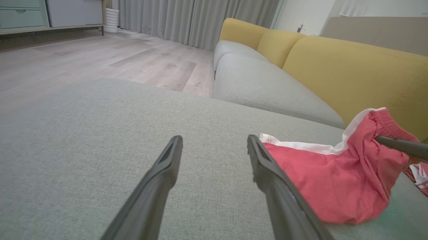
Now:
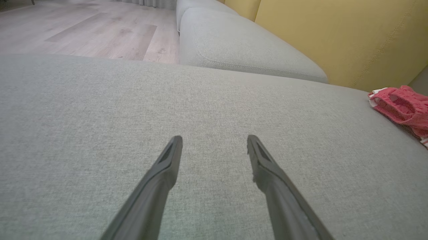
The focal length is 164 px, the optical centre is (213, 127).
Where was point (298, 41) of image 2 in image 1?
[320, 90]
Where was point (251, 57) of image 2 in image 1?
[276, 100]
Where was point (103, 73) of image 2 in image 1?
[175, 100]
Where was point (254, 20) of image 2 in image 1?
[282, 67]
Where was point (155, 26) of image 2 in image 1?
[195, 64]
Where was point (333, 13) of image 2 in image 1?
[352, 70]
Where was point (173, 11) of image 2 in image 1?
[211, 52]
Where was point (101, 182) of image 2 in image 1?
[183, 160]
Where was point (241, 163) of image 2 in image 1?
hidden
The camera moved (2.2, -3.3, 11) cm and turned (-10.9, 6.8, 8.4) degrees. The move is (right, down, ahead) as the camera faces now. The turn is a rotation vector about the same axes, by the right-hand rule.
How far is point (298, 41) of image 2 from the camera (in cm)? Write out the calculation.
Match in image 1: (320, 90)
Lens distortion: small
With the camera's turn undone = (320, 90) rotated by (10.9, -6.8, -8.4) degrees = (292, 45)
Disparity in x = 292 - 298 = -6 px, too small to triangulate
Depth ≈ 86.5 cm
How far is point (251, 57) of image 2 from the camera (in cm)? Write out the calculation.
Match in image 1: (276, 100)
Lens distortion: small
With the camera's turn undone = (276, 100) rotated by (10.9, -6.8, -8.4) degrees = (250, 60)
Disparity in y = 60 - 57 = 3 px, too small to triangulate
Depth ≈ 55.4 cm
